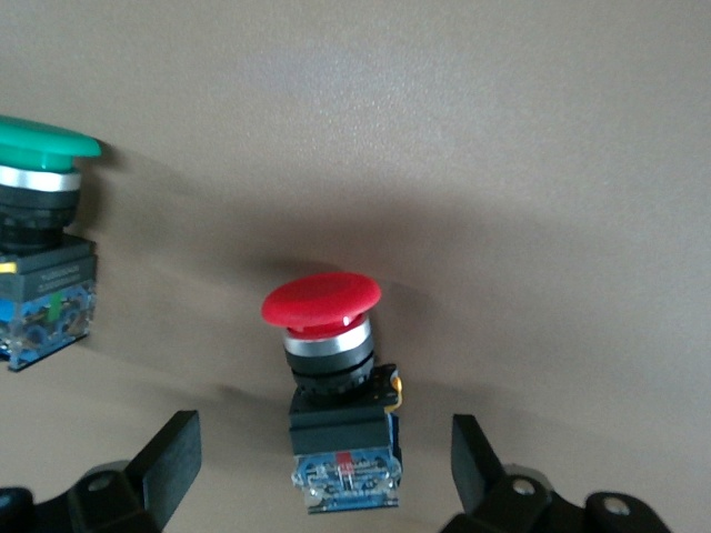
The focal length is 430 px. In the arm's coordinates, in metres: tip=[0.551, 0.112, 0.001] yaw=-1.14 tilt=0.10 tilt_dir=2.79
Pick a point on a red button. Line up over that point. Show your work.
Red button: at (322, 304)
Going straight down, the gripper lands at: (329, 424)
Error right in the picture ≈ 0.003 m
Error up in the picture ≈ 0.054 m
Picture right, in the arm's axes = (cos(yaw), sin(yaw)) = (cos(-1.14), sin(-1.14)) = (0.418, -0.909)
Picture up, in the arm's axes = (-sin(yaw), cos(yaw)) = (0.909, 0.418)
Move = error right × picture right + error up × picture up = 0.003 × (0.418, -0.909) + 0.054 × (0.909, 0.418) = (0.050, 0.020) m
New position = tip + move = (0.551, 0.112) + (0.050, 0.020) = (0.601, 0.132) m
Length of the move = √(0.050² + 0.020²) = 0.054 m
Lined up before the move (within 0.02 m)? 0.054 ≥ 0.02, so no
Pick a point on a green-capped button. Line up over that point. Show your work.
Green-capped button: at (30, 144)
Going straight down, the gripper lands at: (329, 424)
Error right in the picture ≈ -0.080 m
Error up in the picture ≈ 0.103 m
Picture right, in the arm's axes = (cos(yaw), sin(yaw)) = (cos(-1.14), sin(-1.14)) = (0.418, -0.909)
Picture up, in the arm's axes = (-sin(yaw), cos(yaw)) = (0.909, 0.418)
Move = error right × picture right + error up × picture up = -0.080 × (0.418, -0.909) + 0.103 × (0.909, 0.418) = (0.060, 0.116) m
New position = tip + move = (0.551, 0.112) + (0.060, 0.116) = (0.611, 0.228) m
Length of the move = √(0.060² + 0.116²) = 0.131 m
Lined up before the move (within 0.02 m)? 0.131 ≥ 0.02, so no
